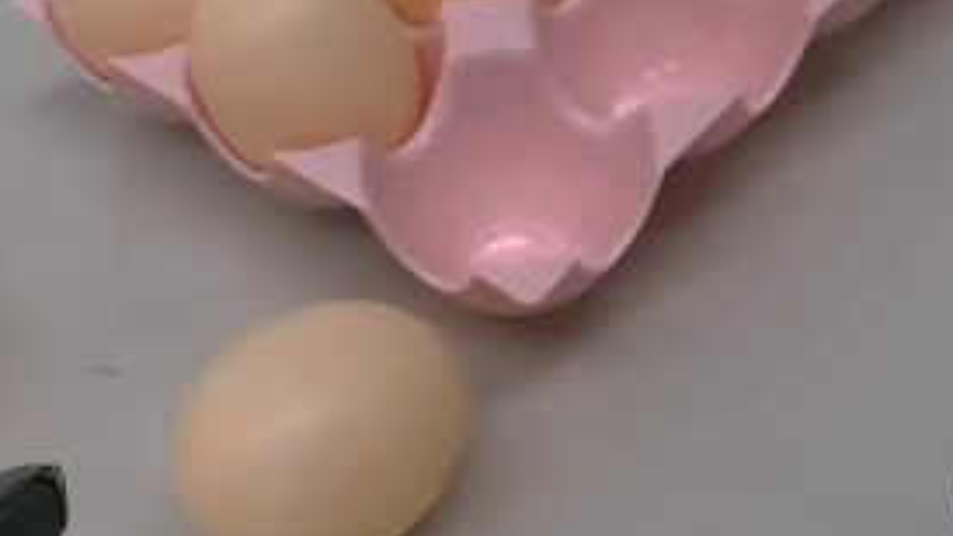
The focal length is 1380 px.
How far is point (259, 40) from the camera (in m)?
0.234
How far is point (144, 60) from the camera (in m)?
0.253
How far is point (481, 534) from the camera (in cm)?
21.5
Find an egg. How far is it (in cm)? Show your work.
Position in the image: (321, 440)
Edge pixels: (181, 508), (461, 368)
Size in pixels = √((461 - 181)² + (508 - 368)²) = 313 px
True size ≈ 4.7 cm
Distance from the camera = focal length · true size / size in pixels = 1380 · 4.7 / 313 = 20.7 cm
